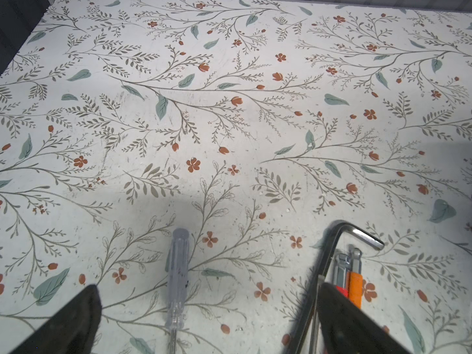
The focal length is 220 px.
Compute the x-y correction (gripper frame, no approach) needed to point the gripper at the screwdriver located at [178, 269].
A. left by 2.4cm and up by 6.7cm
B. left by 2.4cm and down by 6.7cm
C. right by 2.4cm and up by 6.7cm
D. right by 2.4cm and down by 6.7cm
B. left by 2.4cm and down by 6.7cm

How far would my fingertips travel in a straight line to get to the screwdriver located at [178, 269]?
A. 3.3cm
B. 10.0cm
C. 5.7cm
B. 10.0cm

